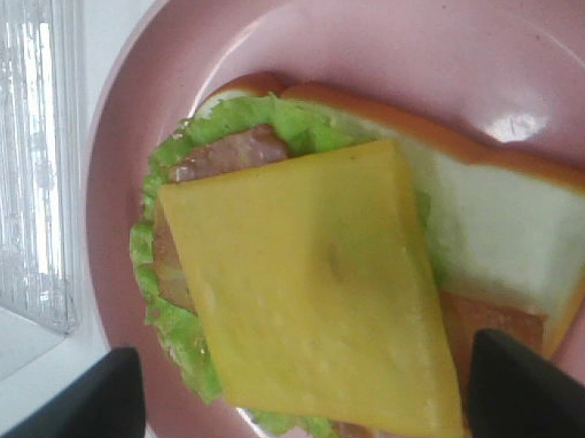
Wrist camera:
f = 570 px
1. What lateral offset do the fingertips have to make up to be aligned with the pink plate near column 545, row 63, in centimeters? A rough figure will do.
Something like 6 cm right.
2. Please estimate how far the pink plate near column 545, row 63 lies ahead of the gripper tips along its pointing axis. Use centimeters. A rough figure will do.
Something like 4 cm.
